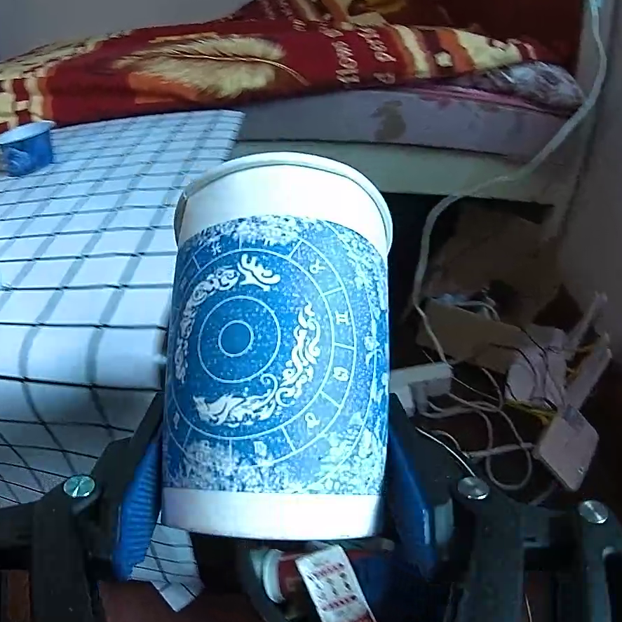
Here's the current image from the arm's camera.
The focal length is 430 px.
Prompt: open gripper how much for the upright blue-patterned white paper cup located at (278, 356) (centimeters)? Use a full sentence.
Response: The upright blue-patterned white paper cup located at (278, 356) measures 5.1 centimeters across.

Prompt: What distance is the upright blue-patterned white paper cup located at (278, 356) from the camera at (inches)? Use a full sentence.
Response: Relative to the camera, the upright blue-patterned white paper cup located at (278, 356) sits at a depth of 3.3 inches.

